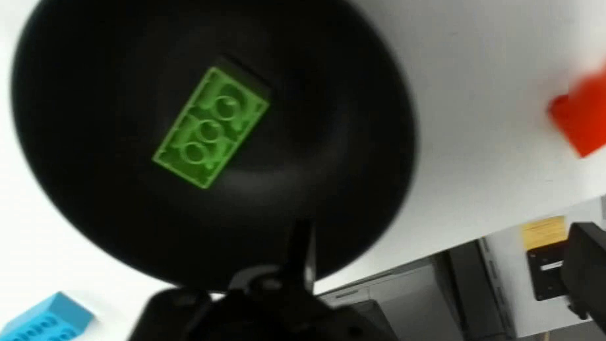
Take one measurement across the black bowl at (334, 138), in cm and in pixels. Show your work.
Physical size ≈ 16.5 cm
Edges: (16, 131), (415, 131)
Size in pixels = 415 - 16 = 399 px
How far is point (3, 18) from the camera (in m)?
0.236
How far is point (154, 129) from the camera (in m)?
0.261
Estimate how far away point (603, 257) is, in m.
0.138
